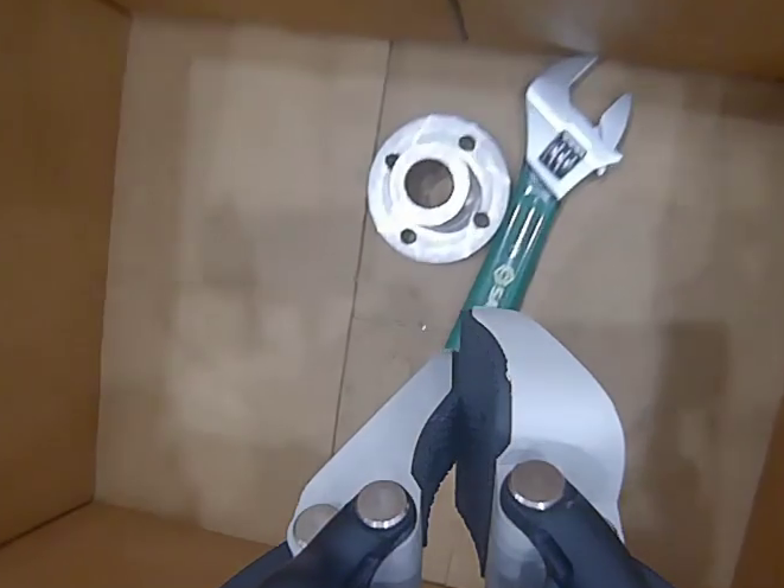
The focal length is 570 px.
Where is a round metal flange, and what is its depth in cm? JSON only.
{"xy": [437, 186], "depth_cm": 22.2}
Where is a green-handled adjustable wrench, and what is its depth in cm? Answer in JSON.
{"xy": [568, 147], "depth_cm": 20.3}
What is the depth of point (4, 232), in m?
0.202
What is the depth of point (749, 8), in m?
0.156
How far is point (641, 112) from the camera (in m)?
0.208
